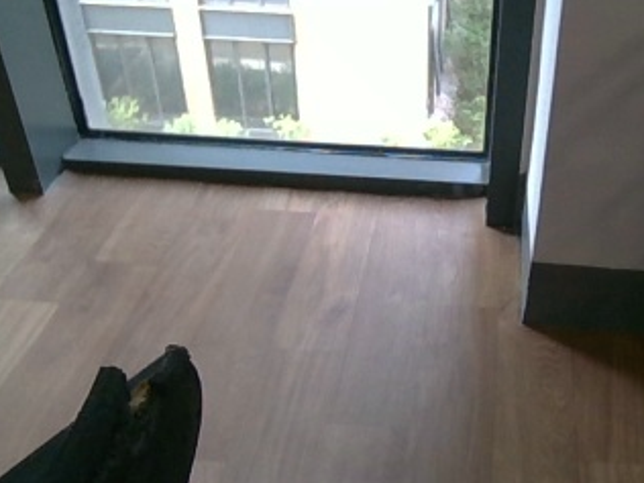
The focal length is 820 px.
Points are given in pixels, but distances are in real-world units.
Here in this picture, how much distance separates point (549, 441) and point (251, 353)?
37.6cm

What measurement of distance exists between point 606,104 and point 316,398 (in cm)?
46.0

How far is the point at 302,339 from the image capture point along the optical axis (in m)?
1.036

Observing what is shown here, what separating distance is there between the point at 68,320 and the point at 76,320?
1.0 centimetres

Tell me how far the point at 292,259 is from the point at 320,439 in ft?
1.128

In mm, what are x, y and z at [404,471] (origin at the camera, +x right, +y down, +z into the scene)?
(87, 237, 846)

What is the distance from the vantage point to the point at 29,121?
4.311 ft

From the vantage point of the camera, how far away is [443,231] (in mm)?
1203

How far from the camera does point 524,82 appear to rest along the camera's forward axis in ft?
3.325

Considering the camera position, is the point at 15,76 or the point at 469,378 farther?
the point at 15,76

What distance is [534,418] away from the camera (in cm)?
88.0

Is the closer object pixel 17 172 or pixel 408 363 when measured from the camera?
pixel 408 363

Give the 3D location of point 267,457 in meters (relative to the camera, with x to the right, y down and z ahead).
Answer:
(-0.054, 0.227, 0.884)

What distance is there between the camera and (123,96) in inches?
57.18

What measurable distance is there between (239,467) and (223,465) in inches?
0.71

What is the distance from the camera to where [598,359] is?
0.938 m

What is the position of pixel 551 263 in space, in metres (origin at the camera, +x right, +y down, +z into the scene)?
(0.257, 0.026, 0.890)

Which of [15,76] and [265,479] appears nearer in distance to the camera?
[265,479]

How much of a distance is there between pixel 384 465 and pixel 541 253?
278 mm

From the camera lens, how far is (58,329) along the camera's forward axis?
3.599ft

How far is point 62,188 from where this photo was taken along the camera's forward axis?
139.5 centimetres
